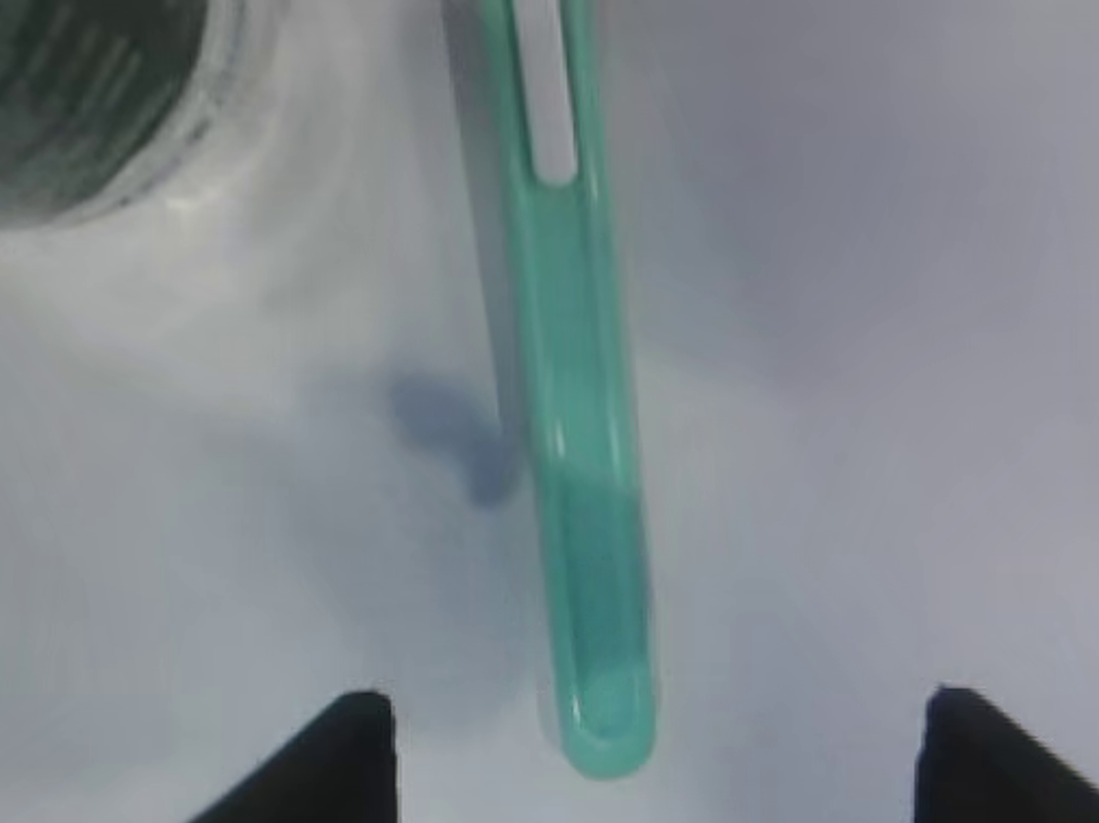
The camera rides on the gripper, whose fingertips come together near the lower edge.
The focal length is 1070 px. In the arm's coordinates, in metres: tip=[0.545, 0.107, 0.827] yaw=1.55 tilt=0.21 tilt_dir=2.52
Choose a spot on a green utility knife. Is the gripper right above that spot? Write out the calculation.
Green utility knife: pixel (539, 38)
Where the gripper would land: (622, 655)
Error right in the image ≈ -0.012 m
Error up in the image ≈ 0.089 m
Image right, in the arm's axes = (cos(yaw), sin(yaw)) = (cos(1.55), sin(1.55)) = (0.021, 1.000)
Image up, in the arm's axes = (-sin(yaw), cos(yaw)) = (-1.000, 0.021)
Move = error right × image right + error up × image up = -0.012 × (0.021, 1.000) + 0.089 × (-1.000, 0.021) = (-0.089, -0.010) m
Target = tip + move = (0.545, 0.107) + (-0.089, -0.010) = (0.456, 0.097) m
Length of the move = √((-0.089)² + (-0.010)²) = 0.090 m
Lined up (within 0.02 m)? 0.090 ≥ 0.02, so no
